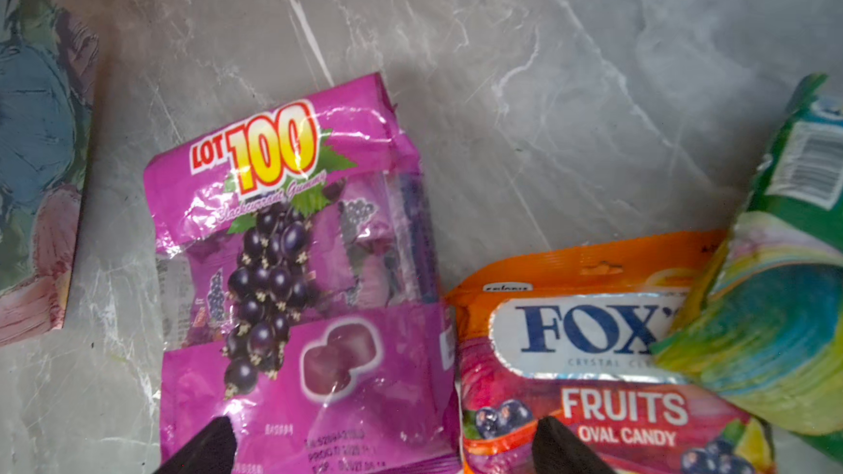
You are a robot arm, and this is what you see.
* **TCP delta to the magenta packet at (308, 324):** 32mm left, 2mm up, 45mm forward
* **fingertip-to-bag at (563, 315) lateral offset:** 79mm right
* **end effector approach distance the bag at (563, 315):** 56mm
